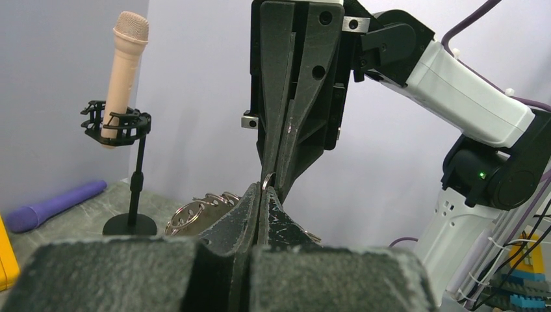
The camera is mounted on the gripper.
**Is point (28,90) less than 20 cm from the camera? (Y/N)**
N

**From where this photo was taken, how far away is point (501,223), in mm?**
The camera is 663 mm from point (501,223).

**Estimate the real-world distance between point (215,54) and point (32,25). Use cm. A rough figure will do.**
The distance is about 36 cm.

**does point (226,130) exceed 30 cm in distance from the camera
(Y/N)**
Y

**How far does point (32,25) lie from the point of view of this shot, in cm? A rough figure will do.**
It's about 47 cm away.

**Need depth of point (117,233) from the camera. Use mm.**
Its depth is about 601 mm.

